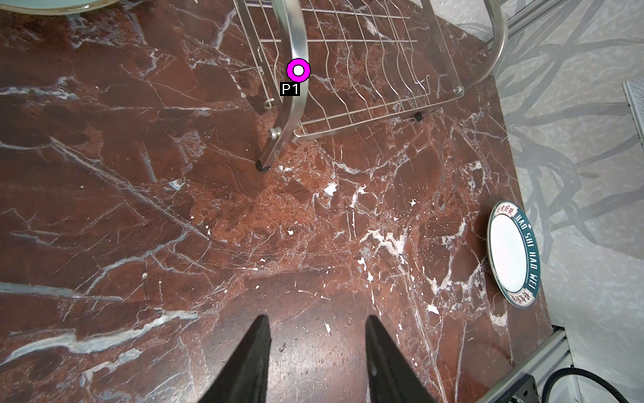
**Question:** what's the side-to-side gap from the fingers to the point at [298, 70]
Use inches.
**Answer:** 0.5 inches left

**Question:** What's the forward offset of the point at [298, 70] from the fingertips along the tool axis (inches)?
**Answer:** 3.8 inches

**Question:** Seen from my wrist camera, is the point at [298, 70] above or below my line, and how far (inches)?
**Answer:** 3.6 inches up

